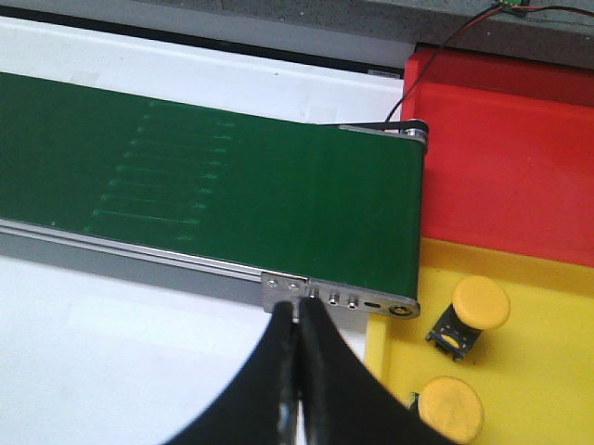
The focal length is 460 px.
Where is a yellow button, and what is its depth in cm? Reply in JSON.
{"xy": [481, 303], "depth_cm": 30.8}
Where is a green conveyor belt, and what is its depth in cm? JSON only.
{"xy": [306, 199], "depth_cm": 36.2}
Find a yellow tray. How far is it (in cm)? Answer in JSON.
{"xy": [529, 368], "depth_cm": 36.0}
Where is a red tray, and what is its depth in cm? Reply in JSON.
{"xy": [508, 185], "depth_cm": 46.2}
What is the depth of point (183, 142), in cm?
39.1
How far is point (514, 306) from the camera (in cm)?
38.8
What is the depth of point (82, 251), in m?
0.41
